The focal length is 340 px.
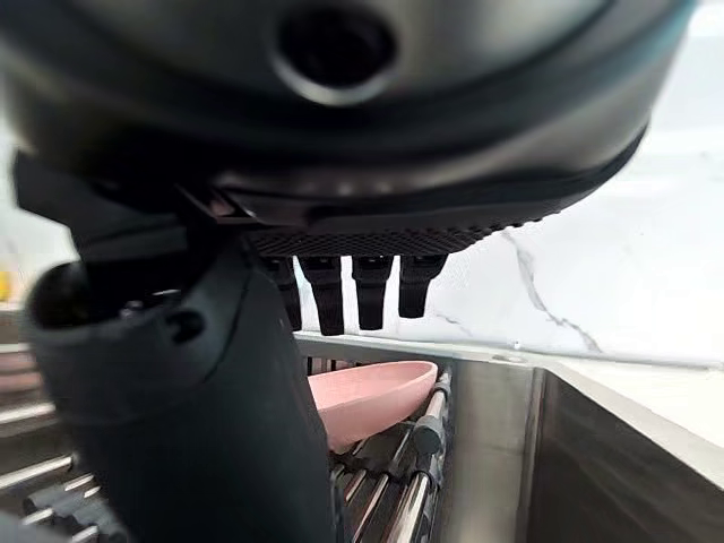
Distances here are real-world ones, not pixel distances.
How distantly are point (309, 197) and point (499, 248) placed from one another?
461 mm

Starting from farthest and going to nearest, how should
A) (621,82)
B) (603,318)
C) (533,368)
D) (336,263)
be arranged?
(603,318)
(533,368)
(336,263)
(621,82)

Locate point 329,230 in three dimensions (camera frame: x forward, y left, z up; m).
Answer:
(0.068, 0.006, 0.011)

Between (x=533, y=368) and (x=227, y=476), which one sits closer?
(x=227, y=476)

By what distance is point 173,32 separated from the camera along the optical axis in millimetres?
38

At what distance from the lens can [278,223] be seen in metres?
0.062

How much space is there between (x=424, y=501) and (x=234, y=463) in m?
0.165

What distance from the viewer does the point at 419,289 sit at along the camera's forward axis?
14.6 centimetres

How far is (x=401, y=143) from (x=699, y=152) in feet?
1.746

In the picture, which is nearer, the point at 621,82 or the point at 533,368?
the point at 621,82

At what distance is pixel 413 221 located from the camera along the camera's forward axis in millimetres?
67

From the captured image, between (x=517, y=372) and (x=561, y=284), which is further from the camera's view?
(x=561, y=284)

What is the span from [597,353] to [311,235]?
1.581ft

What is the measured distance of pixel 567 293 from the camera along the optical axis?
443 millimetres

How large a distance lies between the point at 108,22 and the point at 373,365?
363 millimetres

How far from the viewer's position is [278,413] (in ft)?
0.213

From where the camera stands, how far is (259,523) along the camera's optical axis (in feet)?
0.207

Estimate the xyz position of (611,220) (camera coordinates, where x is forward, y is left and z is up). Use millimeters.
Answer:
(423, -312, 80)

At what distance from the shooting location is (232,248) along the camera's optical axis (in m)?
0.060

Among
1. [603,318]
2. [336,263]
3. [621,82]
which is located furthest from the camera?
[603,318]

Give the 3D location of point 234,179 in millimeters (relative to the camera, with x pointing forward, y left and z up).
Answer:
(53, 20, 16)

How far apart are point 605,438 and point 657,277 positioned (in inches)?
13.15

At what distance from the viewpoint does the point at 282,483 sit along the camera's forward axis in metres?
0.065
